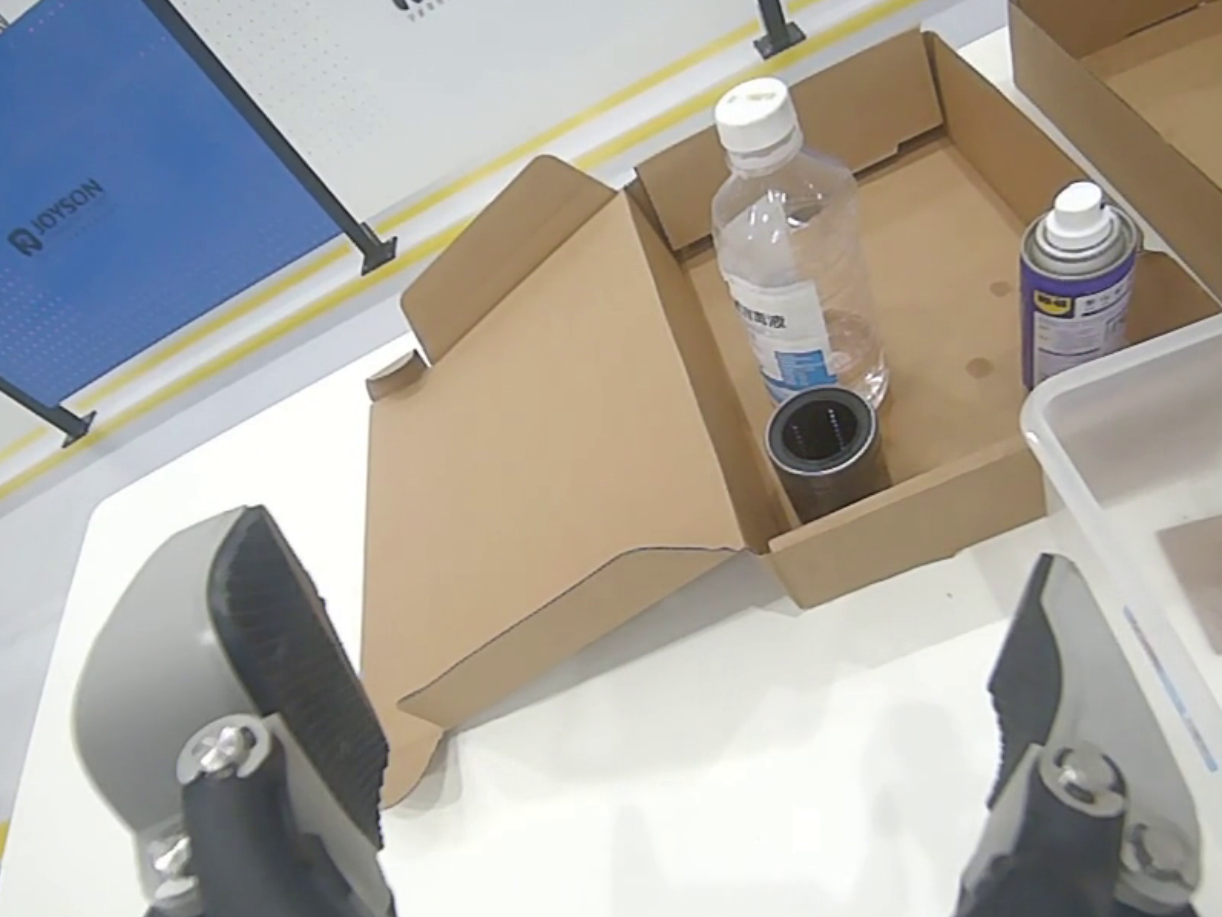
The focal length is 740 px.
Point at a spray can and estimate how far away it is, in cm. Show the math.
Position in the image: (1078, 258)
Edge pixels: (1021, 282), (1130, 287)
Span in pixels = sqrt((1130 - 1021)**2 + (287 - 282)**2) = 109 px
True span ~ 4.3 cm
Depth = focal length * true span / span in pixels = 740 * 4.3 / 109 = 29.2 cm
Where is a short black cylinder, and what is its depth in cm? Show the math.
Position in the image: (827, 454)
Edge pixels: (775, 470), (877, 424)
Span in pixels = sqrt((877 - 775)**2 + (470 - 424)**2) = 112 px
True span ~ 4.9 cm
Depth = focal length * true span / span in pixels = 740 * 4.9 / 112 = 32.4 cm
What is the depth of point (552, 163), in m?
0.488
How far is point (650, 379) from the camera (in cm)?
40.3
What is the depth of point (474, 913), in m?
0.357
